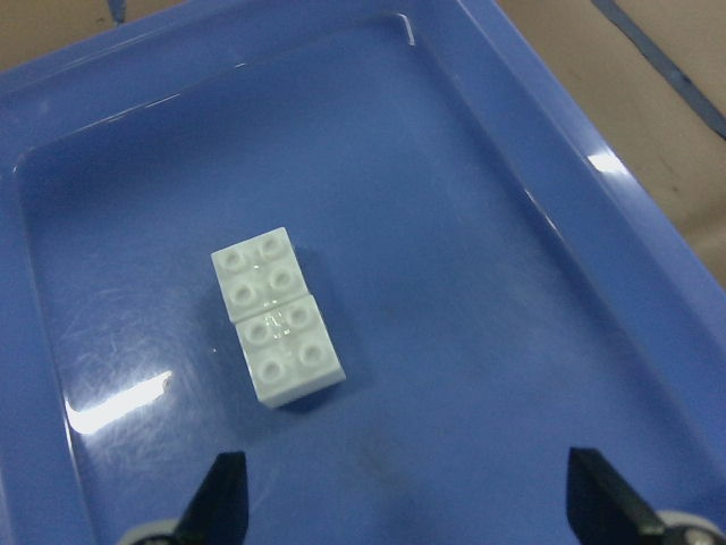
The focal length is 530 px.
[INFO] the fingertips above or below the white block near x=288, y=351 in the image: below
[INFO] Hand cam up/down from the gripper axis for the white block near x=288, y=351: up
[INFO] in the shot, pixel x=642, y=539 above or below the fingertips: below
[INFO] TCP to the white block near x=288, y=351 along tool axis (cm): 3.9
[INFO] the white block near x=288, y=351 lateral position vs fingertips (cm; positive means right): -4.0
